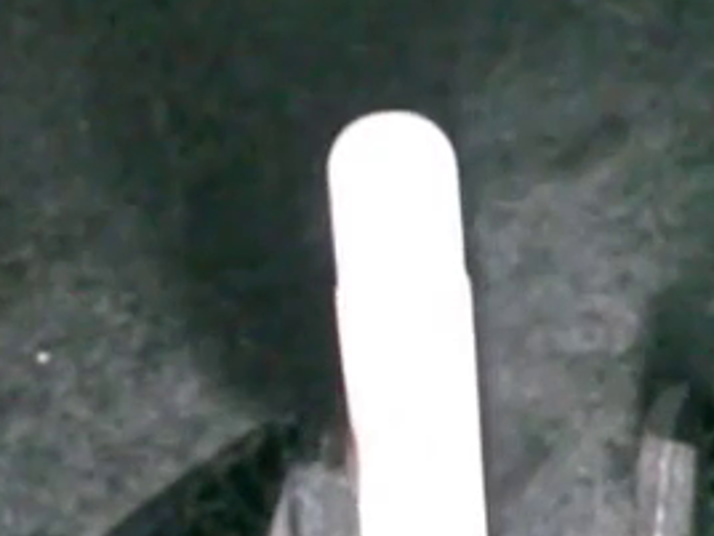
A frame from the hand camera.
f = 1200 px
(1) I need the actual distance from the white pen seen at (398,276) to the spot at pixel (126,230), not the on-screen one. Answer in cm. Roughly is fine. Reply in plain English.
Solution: The spot at pixel (126,230) lies at a distance from the white pen seen at (398,276) of about 3 cm.
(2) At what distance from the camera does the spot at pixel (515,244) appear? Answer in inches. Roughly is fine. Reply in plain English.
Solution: From the viewpoint of this photo, the spot at pixel (515,244) is 5 in away.
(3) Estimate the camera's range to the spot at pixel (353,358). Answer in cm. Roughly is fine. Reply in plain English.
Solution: From the viewpoint of this photo, the spot at pixel (353,358) is 13 cm away.
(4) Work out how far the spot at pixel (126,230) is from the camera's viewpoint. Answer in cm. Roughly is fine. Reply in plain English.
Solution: The distance from the camera to the spot at pixel (126,230) is 12 cm.
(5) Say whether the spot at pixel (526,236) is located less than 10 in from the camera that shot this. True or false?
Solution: True.
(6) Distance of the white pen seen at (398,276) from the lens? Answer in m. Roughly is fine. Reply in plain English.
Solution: From the viewpoint of this photo, the white pen seen at (398,276) is 0.13 m away.
